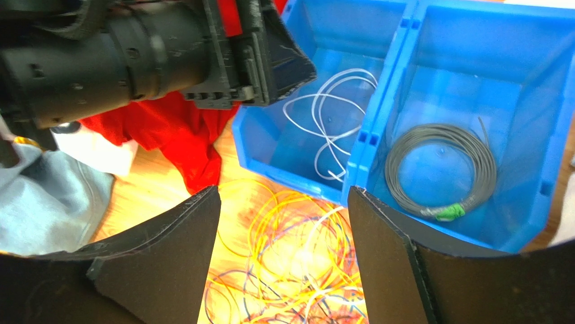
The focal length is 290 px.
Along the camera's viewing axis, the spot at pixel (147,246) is 8 centimetres out.
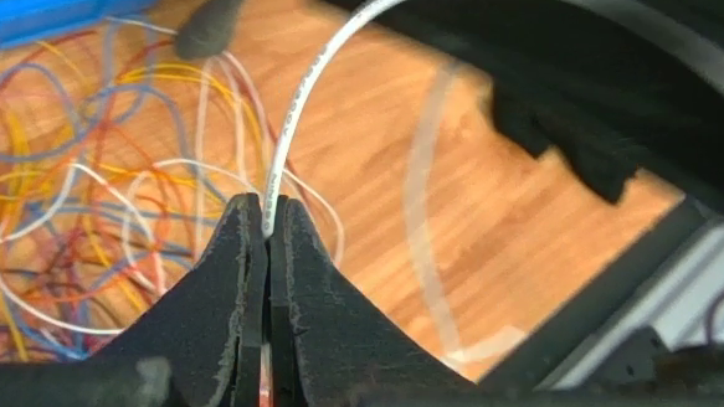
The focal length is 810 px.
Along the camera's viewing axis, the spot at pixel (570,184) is 69 centimetres out.
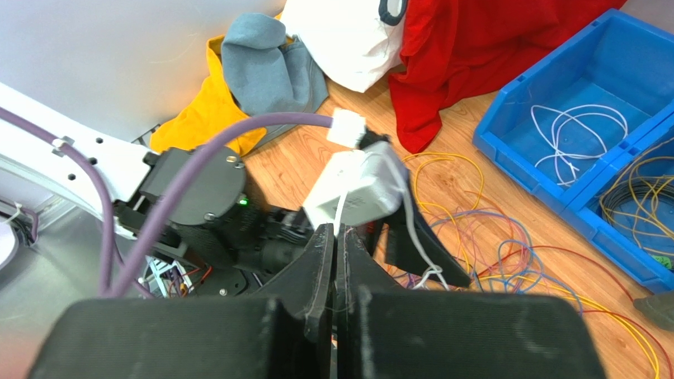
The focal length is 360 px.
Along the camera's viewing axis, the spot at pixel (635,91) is 52 centimetres out.
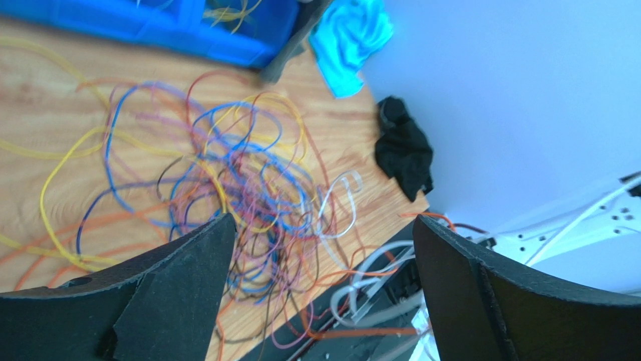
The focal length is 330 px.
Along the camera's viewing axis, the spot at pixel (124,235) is 27 centimetres out.
